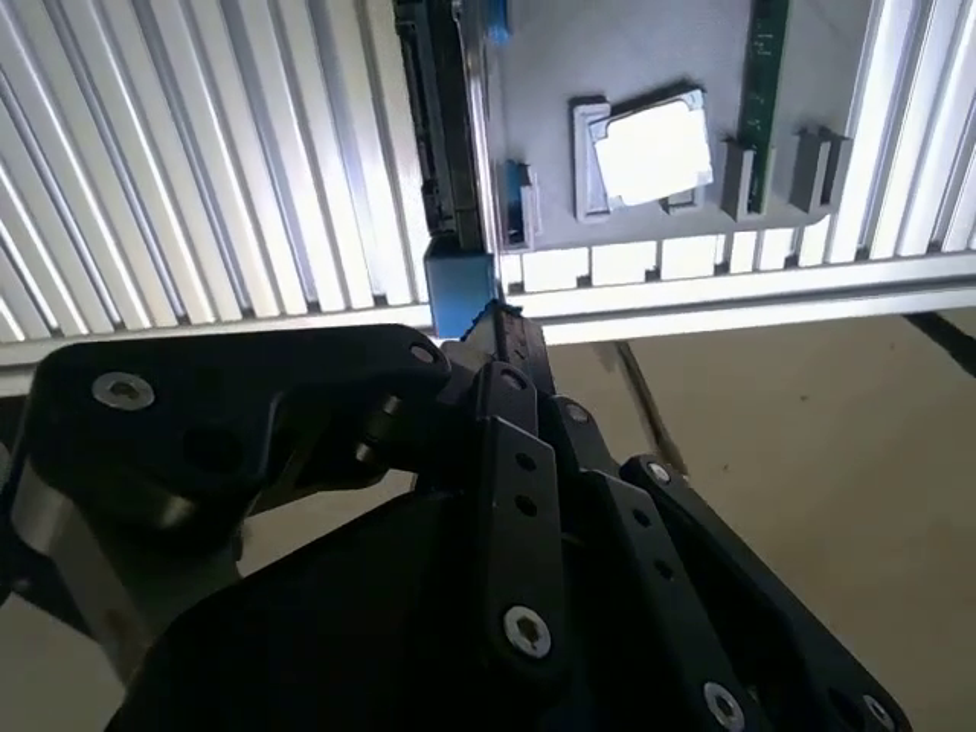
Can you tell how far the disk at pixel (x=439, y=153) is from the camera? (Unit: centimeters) 16.2 cm.
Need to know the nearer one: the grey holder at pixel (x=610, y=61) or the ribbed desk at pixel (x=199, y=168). The grey holder.
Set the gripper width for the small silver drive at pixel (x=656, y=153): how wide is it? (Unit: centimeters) 5.4 cm.
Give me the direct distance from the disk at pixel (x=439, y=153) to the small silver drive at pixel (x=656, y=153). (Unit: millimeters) 167 mm.
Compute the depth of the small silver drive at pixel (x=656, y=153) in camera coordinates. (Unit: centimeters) 29.2 cm.
